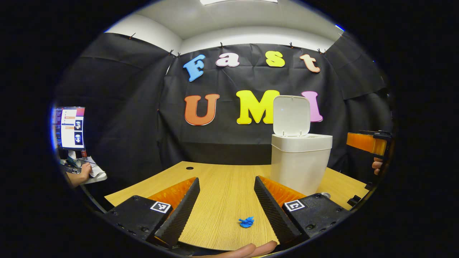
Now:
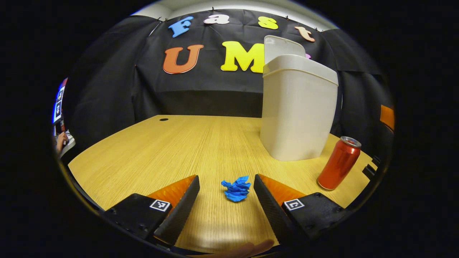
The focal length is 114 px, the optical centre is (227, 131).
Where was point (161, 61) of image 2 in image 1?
[182, 109]
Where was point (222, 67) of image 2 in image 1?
[238, 120]
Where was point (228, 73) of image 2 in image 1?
[244, 127]
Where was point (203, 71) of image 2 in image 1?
[221, 123]
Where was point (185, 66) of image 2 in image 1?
[205, 119]
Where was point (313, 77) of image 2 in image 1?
[308, 153]
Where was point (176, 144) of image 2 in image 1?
[206, 196]
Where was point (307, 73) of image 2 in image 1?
[302, 152]
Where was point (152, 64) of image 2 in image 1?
[174, 111]
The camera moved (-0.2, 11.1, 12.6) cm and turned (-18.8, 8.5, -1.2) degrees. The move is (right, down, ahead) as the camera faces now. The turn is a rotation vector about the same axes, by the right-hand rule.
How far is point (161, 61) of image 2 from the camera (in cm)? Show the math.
Match in image 1: (182, 109)
Lens distortion: too large to triangulate
Estimated depth ~ 56.1 cm
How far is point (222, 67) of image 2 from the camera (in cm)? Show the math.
Match in image 1: (238, 120)
Lens distortion: too large to triangulate
Estimated depth ~ 61.5 cm
